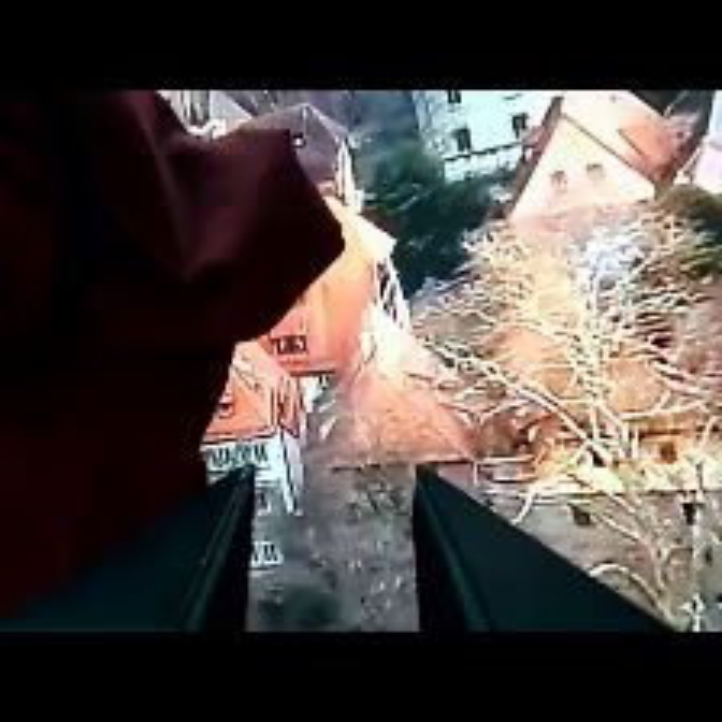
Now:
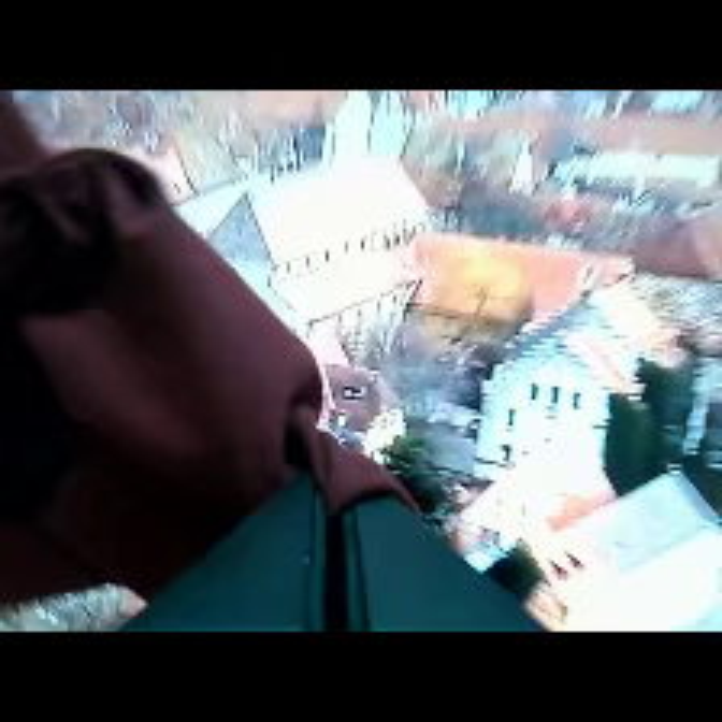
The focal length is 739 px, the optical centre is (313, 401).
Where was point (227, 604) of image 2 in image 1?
on the gripper
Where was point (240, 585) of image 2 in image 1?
on the gripper
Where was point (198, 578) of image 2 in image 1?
on the gripper
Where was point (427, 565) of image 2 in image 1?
on the gripper
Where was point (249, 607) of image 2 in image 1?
on the gripper
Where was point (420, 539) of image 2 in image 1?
on the gripper
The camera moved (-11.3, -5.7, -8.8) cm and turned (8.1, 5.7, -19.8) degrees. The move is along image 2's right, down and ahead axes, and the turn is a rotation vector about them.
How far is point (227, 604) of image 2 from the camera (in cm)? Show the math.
In image 1: it moves with the camera, so can't triangulate
Estimated depth ~ 10.3 cm
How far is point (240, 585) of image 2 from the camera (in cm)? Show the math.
In image 1: it moves with the camera, so can't triangulate
Estimated depth ~ 10.8 cm
